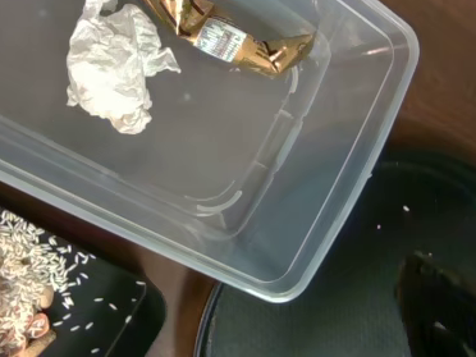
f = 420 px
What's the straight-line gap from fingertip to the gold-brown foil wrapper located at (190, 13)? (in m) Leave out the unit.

0.221

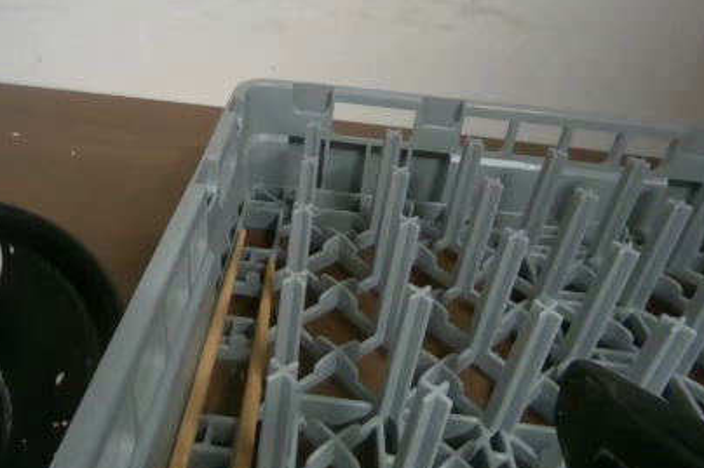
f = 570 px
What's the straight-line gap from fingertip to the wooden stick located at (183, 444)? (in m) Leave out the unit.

0.178

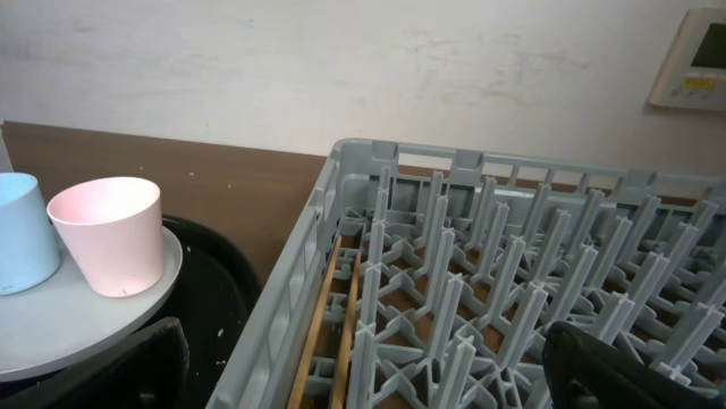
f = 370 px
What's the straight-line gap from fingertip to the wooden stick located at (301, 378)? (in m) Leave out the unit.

0.177

